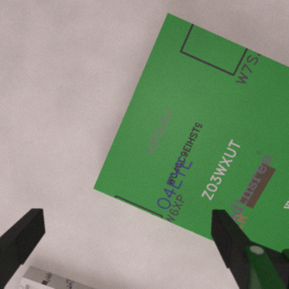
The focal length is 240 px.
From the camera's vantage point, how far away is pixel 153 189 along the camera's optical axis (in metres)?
0.21

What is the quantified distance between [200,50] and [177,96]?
1.54 inches

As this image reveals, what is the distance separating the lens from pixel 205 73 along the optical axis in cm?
19.3

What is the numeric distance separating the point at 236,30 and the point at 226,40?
1.23 inches

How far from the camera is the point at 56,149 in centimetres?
23.2

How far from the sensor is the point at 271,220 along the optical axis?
0.21 metres

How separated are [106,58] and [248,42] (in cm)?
12.2

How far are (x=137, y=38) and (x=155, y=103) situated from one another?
6.3 cm

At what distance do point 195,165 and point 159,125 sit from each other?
1.83 inches

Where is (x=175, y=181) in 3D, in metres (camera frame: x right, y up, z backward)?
(0.027, -0.031, -0.210)

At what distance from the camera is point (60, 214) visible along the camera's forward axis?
0.24 m

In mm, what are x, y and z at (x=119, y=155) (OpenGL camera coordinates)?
(-21, -10, -207)

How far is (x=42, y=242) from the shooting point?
0.25 meters

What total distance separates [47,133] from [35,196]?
6.8 centimetres

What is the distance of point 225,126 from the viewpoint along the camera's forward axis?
0.20 meters

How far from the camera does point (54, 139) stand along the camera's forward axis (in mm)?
230

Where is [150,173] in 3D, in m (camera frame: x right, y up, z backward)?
(0.005, -0.025, -0.209)

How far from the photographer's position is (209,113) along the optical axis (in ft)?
0.65
